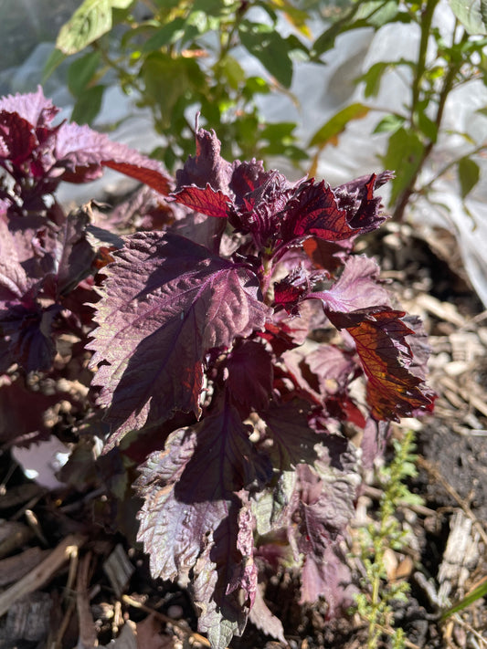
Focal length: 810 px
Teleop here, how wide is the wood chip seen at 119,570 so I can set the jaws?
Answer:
17 millimetres.
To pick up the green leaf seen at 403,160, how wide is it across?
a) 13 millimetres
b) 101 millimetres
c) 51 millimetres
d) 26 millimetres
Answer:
d) 26 millimetres
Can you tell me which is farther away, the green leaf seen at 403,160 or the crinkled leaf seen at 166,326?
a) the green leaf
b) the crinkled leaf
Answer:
a) the green leaf
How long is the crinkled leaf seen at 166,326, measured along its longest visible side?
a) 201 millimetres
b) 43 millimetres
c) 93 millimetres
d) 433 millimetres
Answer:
c) 93 millimetres
